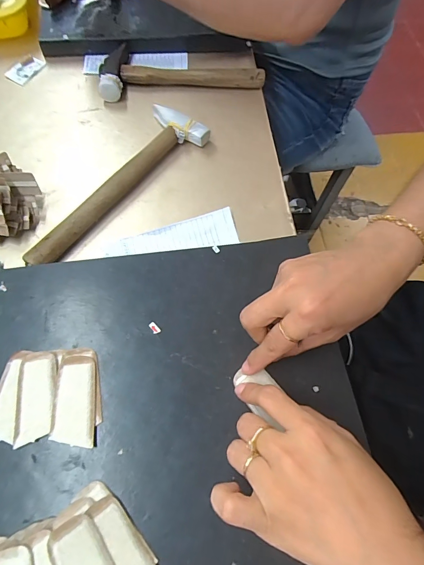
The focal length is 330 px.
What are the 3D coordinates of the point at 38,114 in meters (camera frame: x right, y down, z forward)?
(-0.224, -0.216, 0.422)

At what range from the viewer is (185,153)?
1.321 ft

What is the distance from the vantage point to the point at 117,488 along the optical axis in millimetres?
247

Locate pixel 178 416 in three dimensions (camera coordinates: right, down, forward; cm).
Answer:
(-2.7, 11.0, 26.7)

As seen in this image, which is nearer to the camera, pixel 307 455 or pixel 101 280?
pixel 307 455

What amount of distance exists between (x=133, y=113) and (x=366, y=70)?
0.409 m

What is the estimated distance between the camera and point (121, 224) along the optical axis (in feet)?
1.167

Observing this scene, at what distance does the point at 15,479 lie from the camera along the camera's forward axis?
247mm

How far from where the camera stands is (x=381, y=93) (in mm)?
1434

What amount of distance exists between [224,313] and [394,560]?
0.196 m

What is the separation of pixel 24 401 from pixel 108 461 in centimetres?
8.3

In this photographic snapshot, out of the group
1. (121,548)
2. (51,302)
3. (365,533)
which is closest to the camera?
(365,533)

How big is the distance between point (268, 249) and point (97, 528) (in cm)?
26.7

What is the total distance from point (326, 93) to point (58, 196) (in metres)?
0.477

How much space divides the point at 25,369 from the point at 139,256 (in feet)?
0.454

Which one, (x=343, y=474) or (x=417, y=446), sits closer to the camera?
(x=343, y=474)

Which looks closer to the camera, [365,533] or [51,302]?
[365,533]

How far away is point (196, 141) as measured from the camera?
399mm

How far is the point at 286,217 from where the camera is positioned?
37.2cm

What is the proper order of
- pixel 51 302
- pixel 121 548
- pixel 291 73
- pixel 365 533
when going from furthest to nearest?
pixel 291 73 → pixel 51 302 → pixel 121 548 → pixel 365 533

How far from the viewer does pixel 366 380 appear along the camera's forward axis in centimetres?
34.1

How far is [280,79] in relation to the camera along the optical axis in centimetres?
56.3

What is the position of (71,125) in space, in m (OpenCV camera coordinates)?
(-0.178, -0.198, 0.414)
